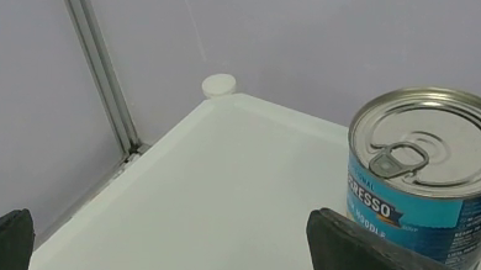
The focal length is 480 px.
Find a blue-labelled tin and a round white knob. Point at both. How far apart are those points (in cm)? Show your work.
Blue-labelled tin: pixel (435, 153), depth ≈ 25.5 cm
Round white knob: pixel (216, 85), depth ≈ 49.8 cm
Gap in the image plane ≈ 12.0 cm
Depth gap = 49.8 - 25.5 = 24.3 cm
Straight-line distance = √(gap in the image plane² + depth gap²) = √(12.0² + 24.3²) = 27.1 cm
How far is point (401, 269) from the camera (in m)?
0.093
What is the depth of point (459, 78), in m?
0.478
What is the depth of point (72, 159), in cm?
89.0
